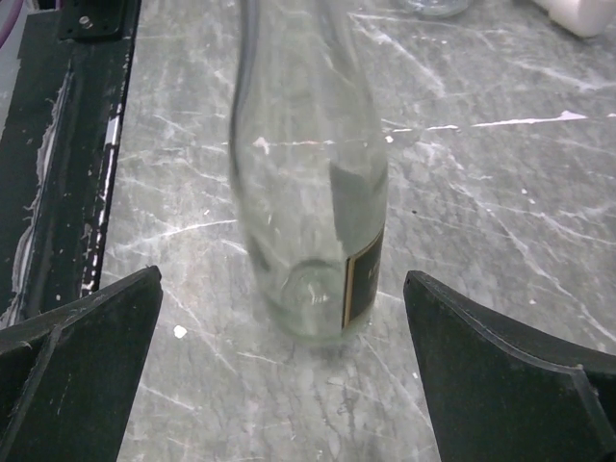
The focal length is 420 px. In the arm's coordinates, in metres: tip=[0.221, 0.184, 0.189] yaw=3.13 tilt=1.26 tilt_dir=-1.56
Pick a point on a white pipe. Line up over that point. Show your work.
White pipe: at (590, 23)
Going straight down, the gripper lands at: (307, 344)
Offset right in the image ≈ 0.268 m
Offset up in the image ≈ 0.282 m
Image right, in the arm's axes = (cos(yaw), sin(yaw)) = (cos(3.13), sin(3.13)) = (-1.000, 0.012)
Image up, in the arm's axes = (-sin(yaw), cos(yaw)) = (-0.012, -1.000)
Move = offset right · image right + offset up · image up = 0.268 · (-1.000, 0.012) + 0.282 · (-0.012, -1.000) = (-0.271, -0.279) m
New position = tip + move = (0.221, 0.184) + (-0.271, -0.279) = (-0.050, -0.095) m
Length of the move = √((-0.271)² + (-0.279)²) = 0.389 m
Lined up before the move (within 0.02 m)? 0.389 ≥ 0.02, so no
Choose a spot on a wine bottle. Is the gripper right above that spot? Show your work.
Wine bottle: at (301, 119)
Going straight down, the gripper lands at: (307, 344)
Offset right in the image ≈ -0.003 m
Offset up in the image ≈ 0.199 m
Image right, in the arm's axes = (cos(yaw), sin(yaw)) = (cos(3.13), sin(3.13)) = (-1.000, 0.012)
Image up, in the arm's axes = (-sin(yaw), cos(yaw)) = (-0.012, -1.000)
Move = offset right · image right + offset up · image up = -0.003 · (-1.000, 0.012) + 0.199 · (-0.012, -1.000) = (0.001, -0.199) m
New position = tip + move = (0.221, 0.184) + (0.001, -0.199) = (0.222, -0.015) m
Length of the move = √(0.001² + (-0.199)²) = 0.199 m
Lined up (within 0.02 m)? 0.199 ≥ 0.02, so no
